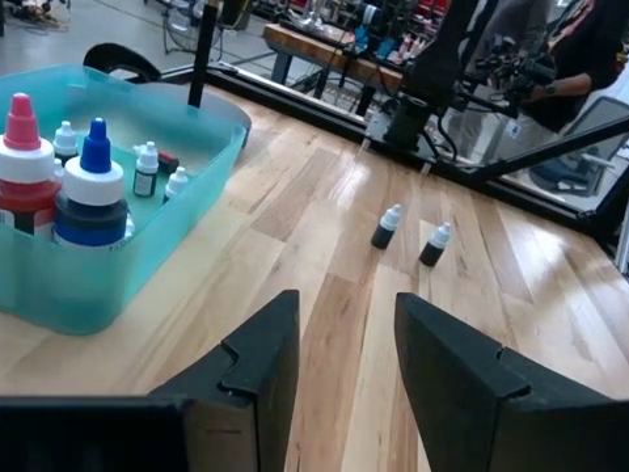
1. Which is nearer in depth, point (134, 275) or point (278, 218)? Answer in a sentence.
That's point (134, 275).
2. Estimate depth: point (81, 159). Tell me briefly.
Estimated at 21.2 centimeters.
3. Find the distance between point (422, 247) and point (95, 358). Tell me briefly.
Roughly 36.1 centimeters in a straight line.
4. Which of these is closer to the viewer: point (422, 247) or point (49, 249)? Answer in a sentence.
Point (49, 249) is the nearer one.
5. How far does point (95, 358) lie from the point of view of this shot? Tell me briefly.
Depth: 24.2 centimeters.
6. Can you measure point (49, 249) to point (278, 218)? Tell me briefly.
About 25.1 centimeters, straight-line.
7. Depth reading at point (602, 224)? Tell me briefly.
73.7 centimeters.
